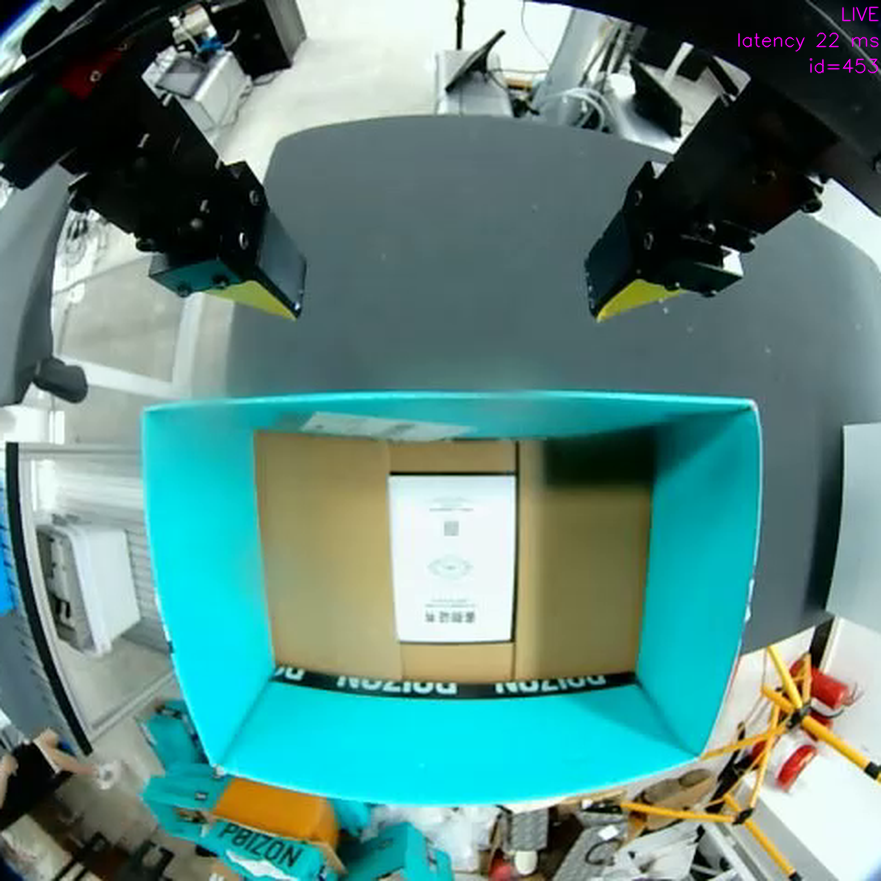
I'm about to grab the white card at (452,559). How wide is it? 11.3cm
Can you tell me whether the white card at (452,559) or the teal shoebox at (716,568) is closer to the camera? the teal shoebox
